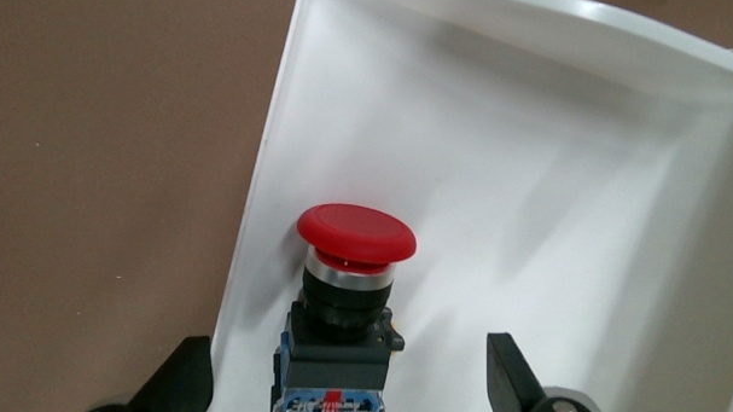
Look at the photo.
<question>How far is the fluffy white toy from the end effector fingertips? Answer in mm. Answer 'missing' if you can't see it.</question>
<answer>missing</answer>
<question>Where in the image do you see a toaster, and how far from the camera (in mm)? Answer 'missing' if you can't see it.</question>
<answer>missing</answer>
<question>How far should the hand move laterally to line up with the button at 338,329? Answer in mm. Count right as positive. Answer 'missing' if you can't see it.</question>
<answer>-2</answer>
